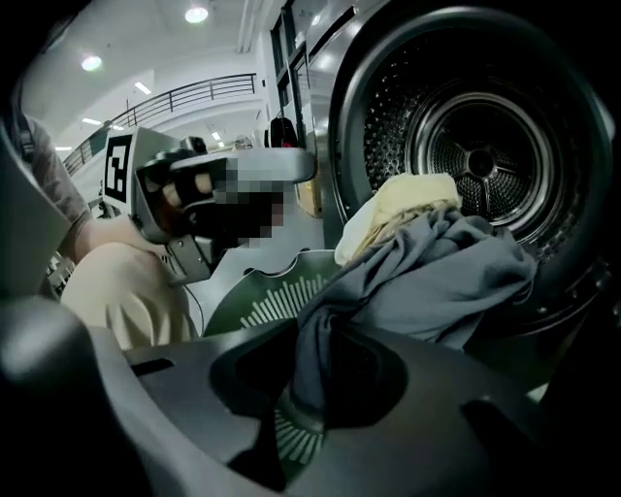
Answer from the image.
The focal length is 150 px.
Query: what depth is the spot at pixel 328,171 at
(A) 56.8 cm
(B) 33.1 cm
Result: B
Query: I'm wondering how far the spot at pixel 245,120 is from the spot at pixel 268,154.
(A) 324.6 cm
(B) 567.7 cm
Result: B
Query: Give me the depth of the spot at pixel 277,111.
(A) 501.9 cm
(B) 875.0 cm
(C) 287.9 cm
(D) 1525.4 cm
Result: C
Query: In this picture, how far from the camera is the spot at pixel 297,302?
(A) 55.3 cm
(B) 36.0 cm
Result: B
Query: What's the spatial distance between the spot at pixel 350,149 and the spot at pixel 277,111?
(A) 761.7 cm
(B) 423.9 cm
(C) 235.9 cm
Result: B
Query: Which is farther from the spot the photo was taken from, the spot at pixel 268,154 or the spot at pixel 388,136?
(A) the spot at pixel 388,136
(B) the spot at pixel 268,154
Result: A
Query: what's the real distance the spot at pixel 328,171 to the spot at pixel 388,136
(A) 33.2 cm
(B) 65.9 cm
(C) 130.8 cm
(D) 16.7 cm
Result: A
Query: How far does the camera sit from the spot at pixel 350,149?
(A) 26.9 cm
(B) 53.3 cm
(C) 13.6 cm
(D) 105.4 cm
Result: A
